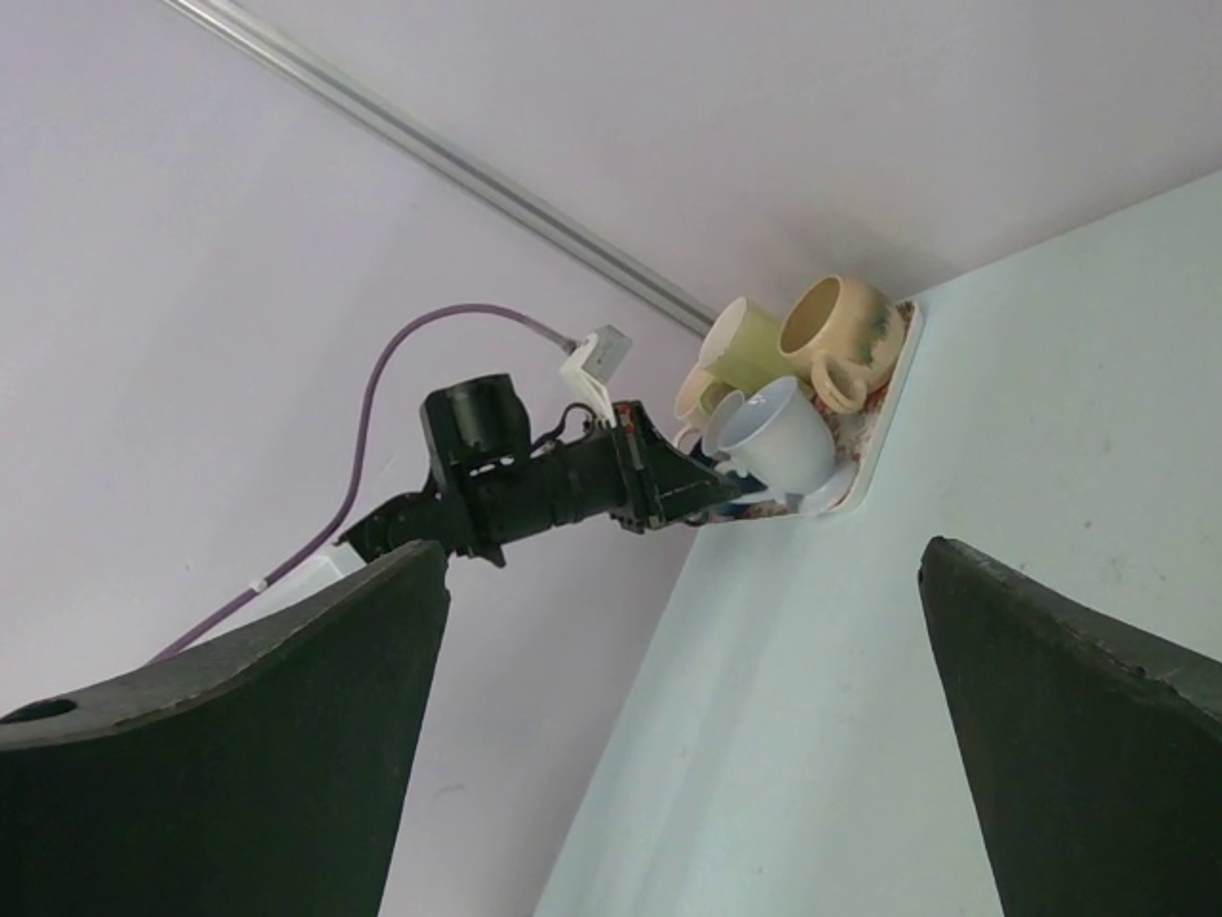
Can you estimate how wide the mug @ (844, 323) actually is?
10.9 cm

Before I do anything, I need to know how wide the white cup @ (778, 444) is.
7.5 cm

For this image, determine the depth of the white cup @ (778, 444).
68.1 cm

What's the depth of the mug @ (844, 323) in this frame?
68.9 cm

Give the 3D distance separating the mug @ (844, 323) and the white cup @ (778, 444).
11.6 cm

